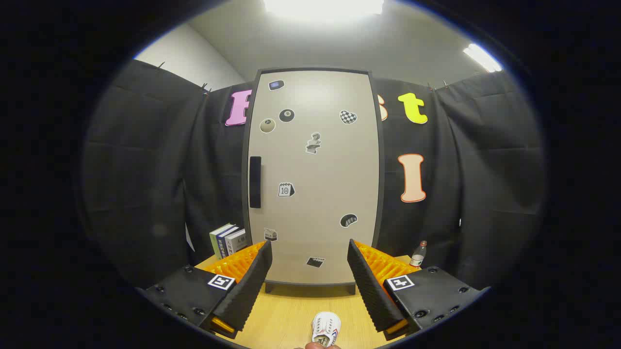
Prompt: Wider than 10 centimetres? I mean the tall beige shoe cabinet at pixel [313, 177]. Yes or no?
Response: Yes

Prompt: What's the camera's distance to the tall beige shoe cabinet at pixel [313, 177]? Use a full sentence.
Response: Along the camera's viewing axis, the tall beige shoe cabinet at pixel [313, 177] is 15.4 inches out.

